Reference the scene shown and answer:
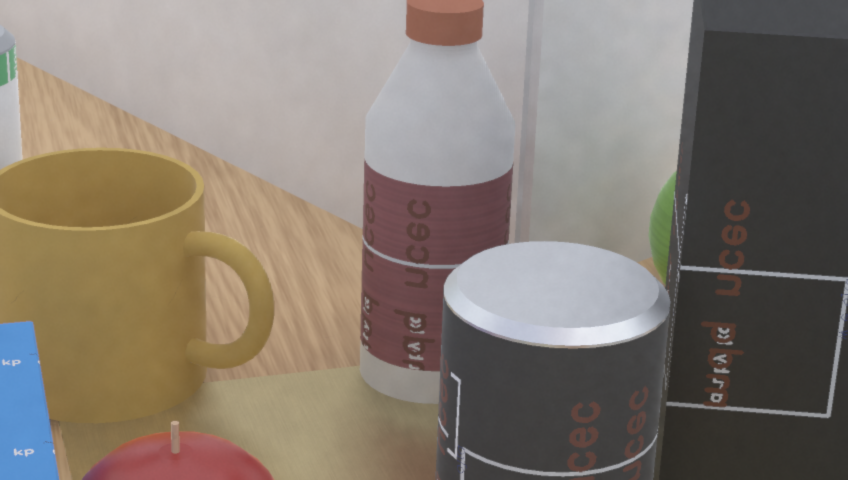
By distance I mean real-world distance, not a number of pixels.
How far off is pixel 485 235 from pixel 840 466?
16.7cm

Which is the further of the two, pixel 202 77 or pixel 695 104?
pixel 202 77

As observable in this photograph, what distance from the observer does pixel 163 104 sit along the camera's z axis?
101.5cm

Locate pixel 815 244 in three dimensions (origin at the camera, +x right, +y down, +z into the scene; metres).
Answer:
(0.131, 0.002, 0.603)

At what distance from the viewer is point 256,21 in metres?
0.928

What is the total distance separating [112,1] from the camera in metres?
1.029

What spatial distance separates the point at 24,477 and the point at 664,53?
1.355 ft

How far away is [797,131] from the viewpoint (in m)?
0.588

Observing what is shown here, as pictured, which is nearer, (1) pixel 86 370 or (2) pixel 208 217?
(1) pixel 86 370

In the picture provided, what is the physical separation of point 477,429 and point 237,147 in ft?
1.383

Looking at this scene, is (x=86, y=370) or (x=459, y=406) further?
(x=86, y=370)

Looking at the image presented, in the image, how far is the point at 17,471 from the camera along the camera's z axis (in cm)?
53.7

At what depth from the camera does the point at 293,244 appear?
0.884 meters

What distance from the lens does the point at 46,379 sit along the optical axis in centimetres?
70.9

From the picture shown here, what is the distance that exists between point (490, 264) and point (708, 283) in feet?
0.248

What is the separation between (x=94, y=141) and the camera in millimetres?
1002

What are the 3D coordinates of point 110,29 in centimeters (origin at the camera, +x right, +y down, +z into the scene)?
(-18.0, -12.1, 103.8)
